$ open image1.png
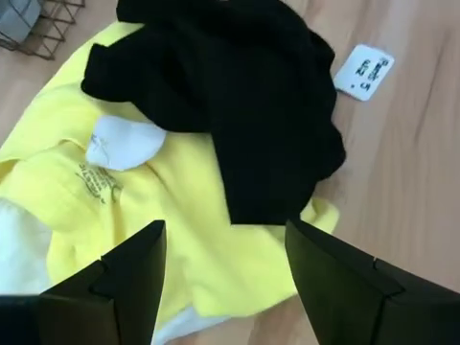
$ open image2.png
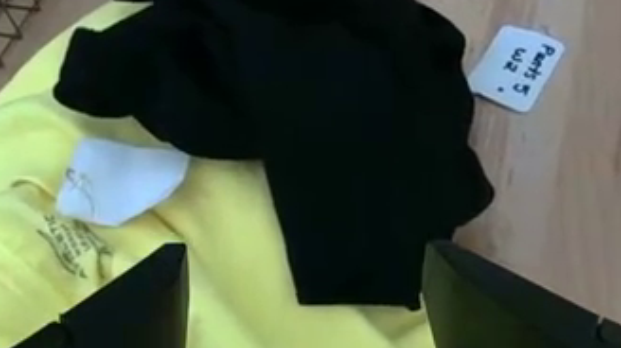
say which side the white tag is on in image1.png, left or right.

right

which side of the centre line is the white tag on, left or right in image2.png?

right

